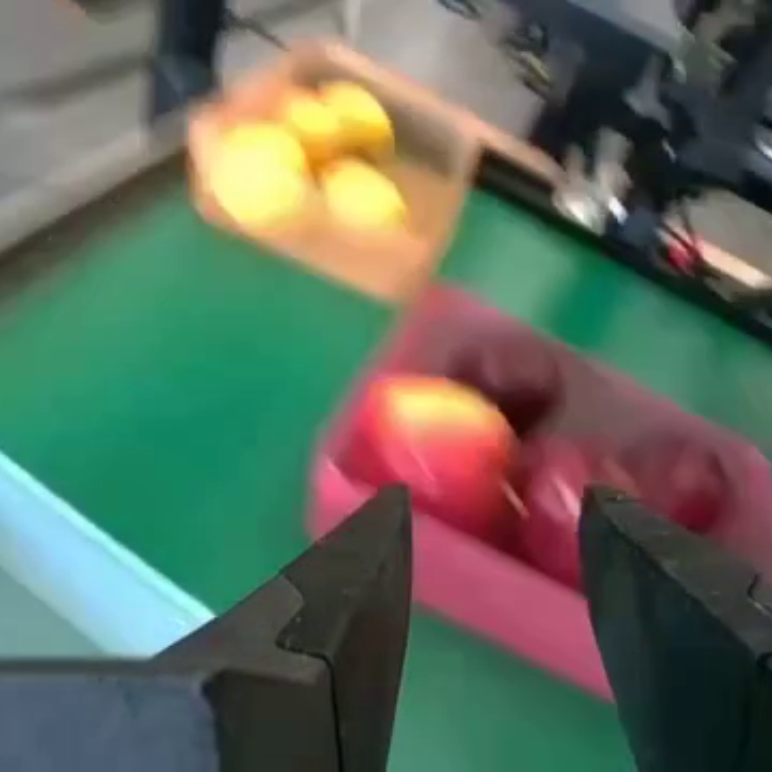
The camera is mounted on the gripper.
1. Judging by the image, which way, down or up, should the red fruit located at (432,442) go to reach the pink tray located at (479,586)?
down
2. Horizontally, is the gripper to the left or right of the red fruit located at (432,442) in the frame?
right
3. Would a 400 mm advance of the gripper push its fingertips past the spot where they're even with the pink tray located at (479,586)? Write 1 for yes and 0 for no.
1
